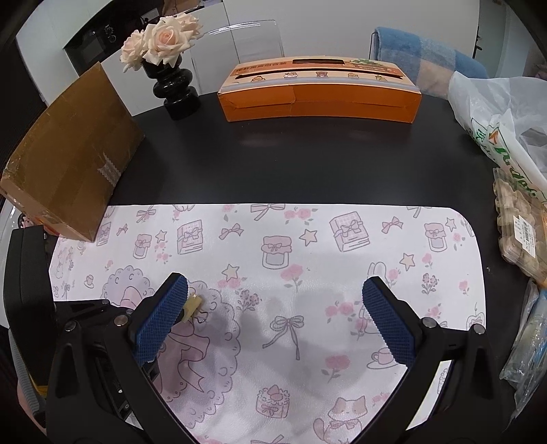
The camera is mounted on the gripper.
Q: distance between pixel 451,191 and pixel 437,161? Measure in centimetres. 5.7 centimetres.
How far apart are pixel 243,94 and pixel 250,394 in real space, point to point? Measure in centimetres. 39.3 centimetres.
What's the camera's distance to pixel 250,394? Measure in centimetres. 14.5 centimetres.
Which one is farther, camera-wise: pixel 451,191 or pixel 142,331? Pixel 451,191.
Estimate, in the real 3D scene, the distance from pixel 162,203 to pixel 142,331. Measure in centimetres. 25.1 centimetres.
Does pixel 208,105 appear closer to the camera than pixel 437,161 in this picture? No.
how far away is pixel 162,203 from the camera in this shot
Measure in centimetres. 27.8 centimetres.
